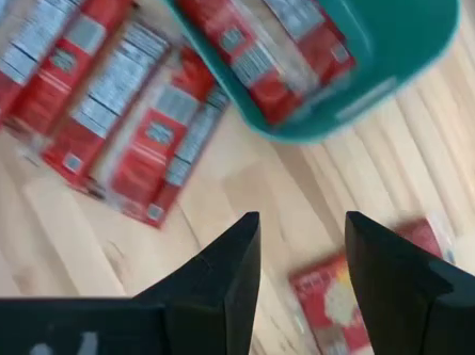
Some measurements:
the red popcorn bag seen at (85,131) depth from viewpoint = 31.5 centimetres.
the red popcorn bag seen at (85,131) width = 4.2 centimetres.
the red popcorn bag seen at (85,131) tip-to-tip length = 16.0 centimetres.
